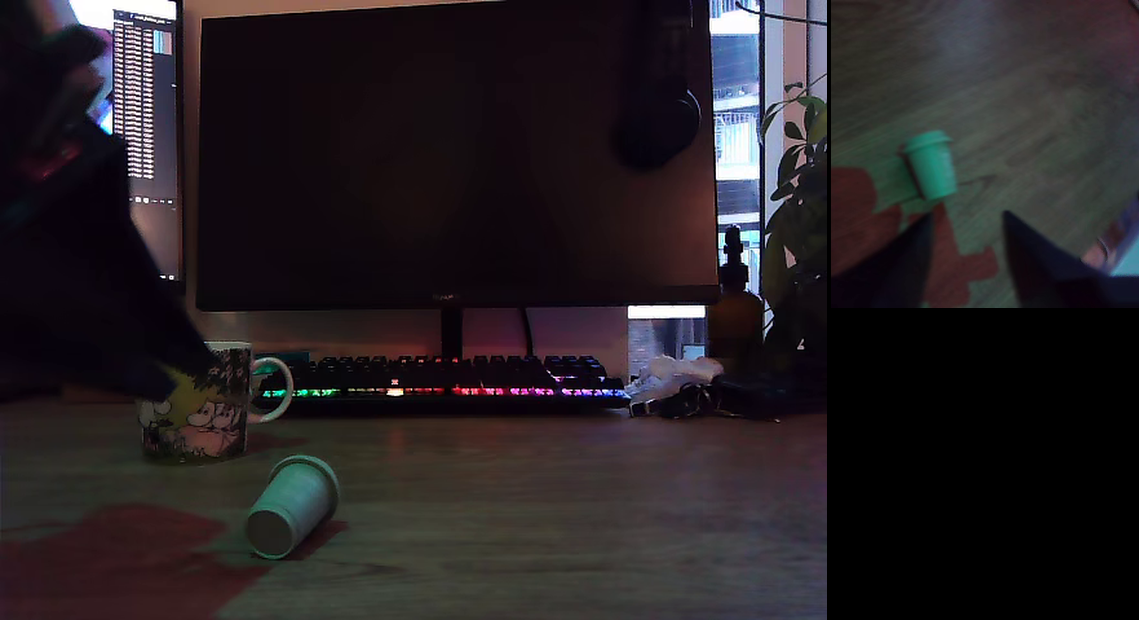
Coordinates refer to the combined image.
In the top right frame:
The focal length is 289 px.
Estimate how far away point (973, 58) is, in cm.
28.6
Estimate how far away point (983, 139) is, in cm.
25.3
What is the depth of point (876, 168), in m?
0.209
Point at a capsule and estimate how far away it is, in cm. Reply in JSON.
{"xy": [932, 163], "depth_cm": 19.1}
